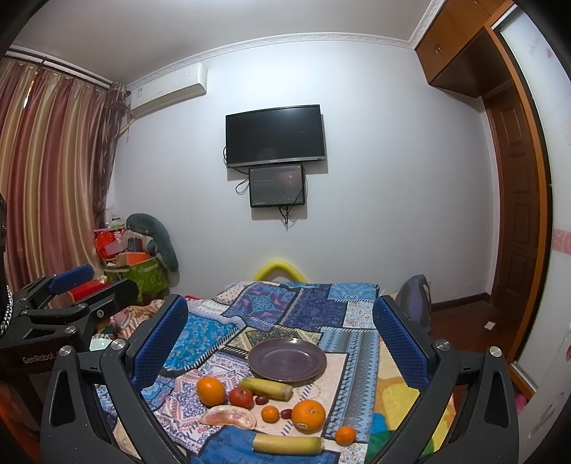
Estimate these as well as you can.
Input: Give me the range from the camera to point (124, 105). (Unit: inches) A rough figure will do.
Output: Somewhere near 65 in.
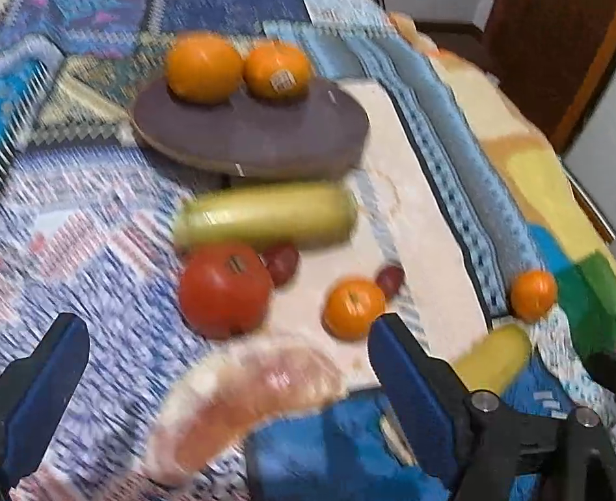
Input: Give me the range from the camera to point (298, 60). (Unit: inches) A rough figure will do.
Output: Somewhere near 13 in.
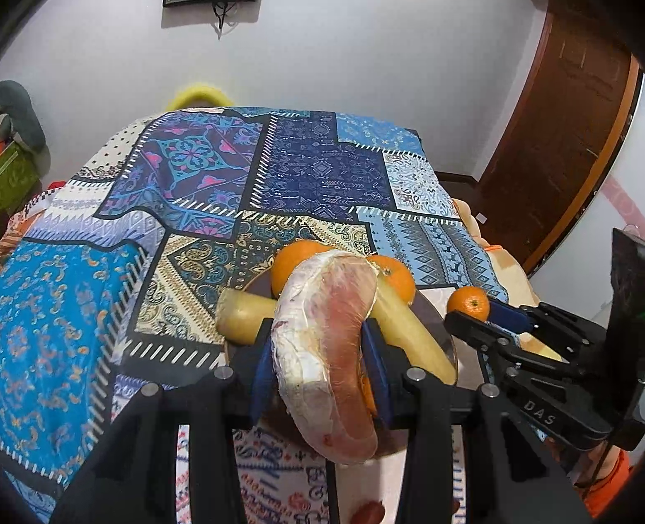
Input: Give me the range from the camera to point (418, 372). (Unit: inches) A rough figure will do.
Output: Somewhere near 3 in.
